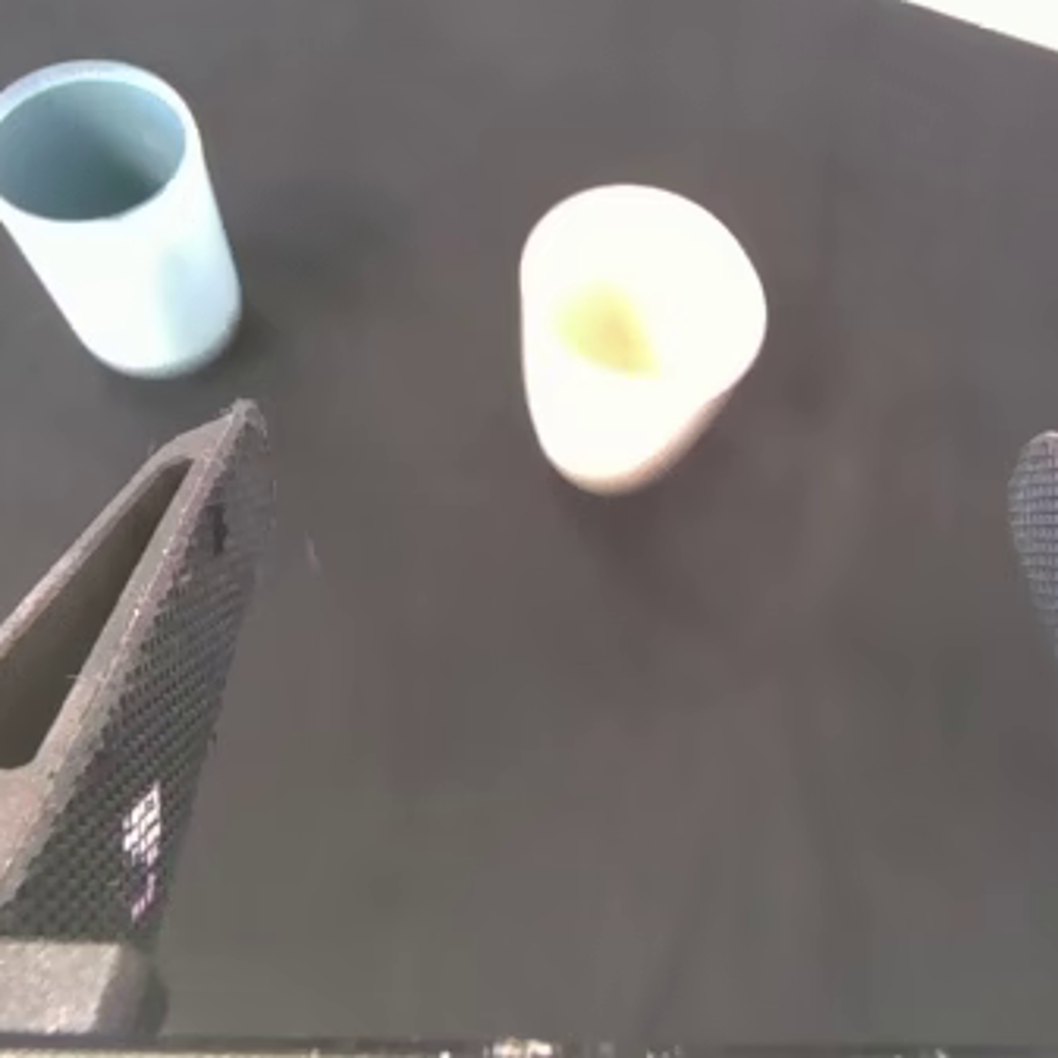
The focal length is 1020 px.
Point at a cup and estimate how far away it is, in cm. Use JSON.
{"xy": [86, 145], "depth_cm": 36.7}
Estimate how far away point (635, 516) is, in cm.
41.8
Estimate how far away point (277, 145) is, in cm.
46.9
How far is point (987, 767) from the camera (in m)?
0.394
